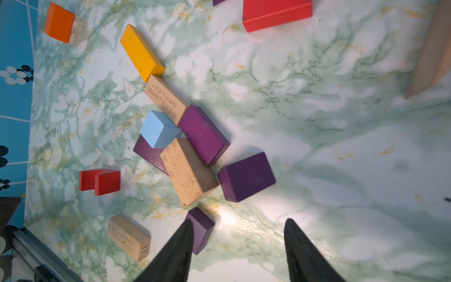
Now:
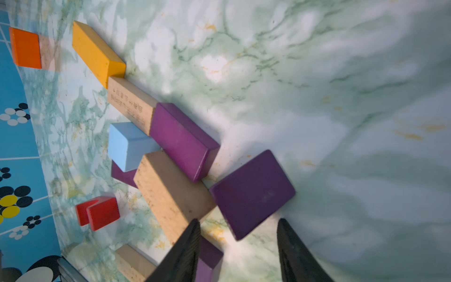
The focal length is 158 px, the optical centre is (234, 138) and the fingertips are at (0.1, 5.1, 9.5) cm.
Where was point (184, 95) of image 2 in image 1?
[210, 104]
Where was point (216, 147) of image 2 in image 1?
[227, 144]
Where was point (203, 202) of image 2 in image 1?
[210, 180]
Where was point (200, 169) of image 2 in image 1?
[214, 156]
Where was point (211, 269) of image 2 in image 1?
[205, 230]
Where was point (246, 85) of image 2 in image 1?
[256, 109]
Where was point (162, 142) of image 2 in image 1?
[187, 133]
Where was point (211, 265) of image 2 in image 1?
[206, 228]
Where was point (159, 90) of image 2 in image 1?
[190, 95]
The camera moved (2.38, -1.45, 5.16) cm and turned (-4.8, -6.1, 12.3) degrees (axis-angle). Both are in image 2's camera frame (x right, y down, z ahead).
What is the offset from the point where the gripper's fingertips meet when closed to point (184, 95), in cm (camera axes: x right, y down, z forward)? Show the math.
Same point in image 1: (210, 104)
Lens distortion: small
Without the rotation = (210, 104) rotated by (4.8, 6.1, -12.3) degrees = (218, 95)
Parallax in x = 218 - 184 = 34 px
Pixels from centre = 218 - 234 = -16 px
Depth = (focal length * move right - pixels from centre * move ahead) / parallax = (158 * 2.38 - (-16) * 5.16) / 34 = (376.04 - (-82.56)) / 34 = 458.6 / 34 = 13.5 cm
Right of the camera: about -4.3 cm
Down from the camera: about -3.4 cm
From the fingertips = (right, down, depth) - fingertips = (-4.3, -3.4, 13.5) - (0.1, 5.1, 9.5) = (-4.4, -8.5, 4.0) cm
Would closing now pinch that exact spot? no
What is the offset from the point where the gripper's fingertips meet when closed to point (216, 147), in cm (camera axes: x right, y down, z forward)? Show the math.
Same point in image 1: (227, 144)
Lens distortion: small
Without the rotation = (227, 144) rotated by (4.8, 6.1, -12.3) degrees = (244, 130)
Parallax in x = 244 - 216 = 28 px
Pixels from centre = 244 - 234 = 10 px
Depth = (focal length * move right - pixels from centre * move ahead) / parallax = (158 * 2.38 - 10 * 5.16) / 28 = (376.04 - 51.6) / 28 = 324.44 / 28 = 11.6 cm
Right of the camera = (x - centre x) * depth / focal length = (216 - 234) * 11.6 / 158 = -1.3 cm
Down from the camera = (y - centre y) * depth / focal length = (147 - 138) * 11.6 / 158 = 0.7 cm
From the fingertips = (right, down, depth) - fingertips = (-1.3, 0.7, 11.6) - (0.1, 5.1, 9.5) = (-1.4, -4.4, 2.1) cm
Would closing now pinch that exact spot? no
